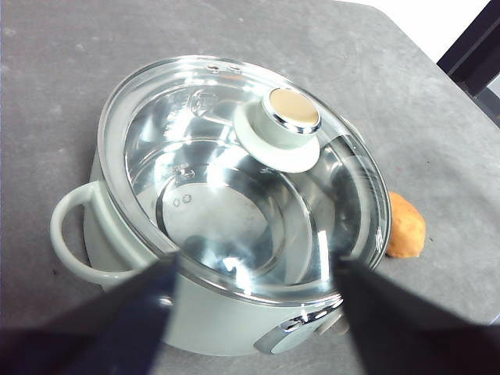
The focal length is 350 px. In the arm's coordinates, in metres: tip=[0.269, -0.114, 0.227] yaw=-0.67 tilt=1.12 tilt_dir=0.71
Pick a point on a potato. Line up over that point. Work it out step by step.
Potato: at (407, 240)
Going straight down, the gripper lands: below the picture
Gap right in the picture: about 0.274 m
Gap up in the picture: about 0.181 m
Picture right, in the arm's axes = (cos(yaw), sin(yaw)) = (cos(-0.67), sin(-0.67)) = (0.784, -0.621)
Picture up, in the arm's axes = (-sin(yaw), cos(yaw)) = (0.621, 0.784)
Move = gap right * picture right + gap up * picture up = 0.274 * (0.784, -0.621) + 0.181 * (0.621, 0.784) = (0.327, -0.028) m
Target = tip + move = (0.269, -0.114) + (0.327, -0.028) = (0.596, -0.142) m
Length of the move = sqrt(0.327^2 + (-0.028)^2) = 0.328 m
Lined up before moving (within 0.02 m)? 0.328 >= 0.02, so no
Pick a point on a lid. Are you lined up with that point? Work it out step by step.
Lid: at (231, 168)
Going straight down, the gripper lands: below the picture
Gap right in the picture: about 0.030 m
Gap up in the picture: about 0.204 m
Picture right, in the arm's axes = (cos(yaw), sin(yaw)) = (cos(-0.67), sin(-0.67)) = (0.784, -0.621)
Picture up, in the arm's axes = (-sin(yaw), cos(yaw)) = (0.621, 0.784)
Move = gap right * picture right + gap up * picture up = 0.030 * (0.784, -0.621) + 0.204 * (0.621, 0.784) = (0.150, 0.141) m
Target = tip + move = (0.269, -0.114) + (0.150, 0.141) = (0.419, 0.027) m
Length of the move = sqrt(0.150^2 + 0.141^2) = 0.206 m
Lined up (within 0.02 m)? 0.206 >= 0.02, so no
